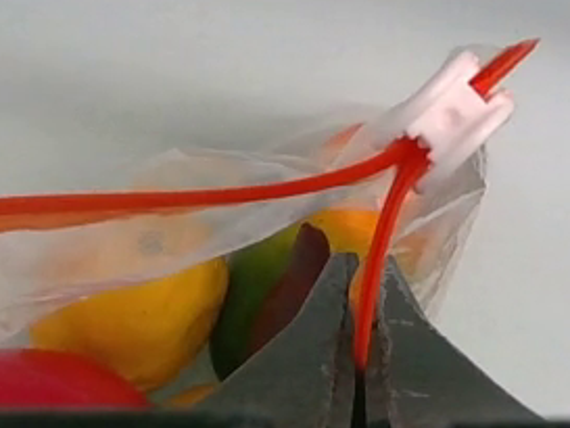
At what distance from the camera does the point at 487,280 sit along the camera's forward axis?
0.347 meters

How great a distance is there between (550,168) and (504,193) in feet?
0.077

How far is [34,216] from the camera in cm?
34.9

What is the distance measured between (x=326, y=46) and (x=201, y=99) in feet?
0.191

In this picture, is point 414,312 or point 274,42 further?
point 274,42

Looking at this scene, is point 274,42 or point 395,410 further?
point 274,42

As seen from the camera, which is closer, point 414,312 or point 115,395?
point 414,312

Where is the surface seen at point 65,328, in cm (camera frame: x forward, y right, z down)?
(27.1, -6.9, 3.6)

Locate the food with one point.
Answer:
[138,320]

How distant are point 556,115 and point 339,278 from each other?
25.1 centimetres

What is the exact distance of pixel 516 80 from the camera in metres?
0.350

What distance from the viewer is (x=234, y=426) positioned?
0.037 m

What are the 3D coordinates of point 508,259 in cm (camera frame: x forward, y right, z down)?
(34.8, 9.6, 1.9)

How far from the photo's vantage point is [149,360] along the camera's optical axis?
276mm

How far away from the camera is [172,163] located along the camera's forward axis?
349 millimetres

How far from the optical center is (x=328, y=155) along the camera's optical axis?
0.345 metres

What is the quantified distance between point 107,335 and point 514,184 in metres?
0.182

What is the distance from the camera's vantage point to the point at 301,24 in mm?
352
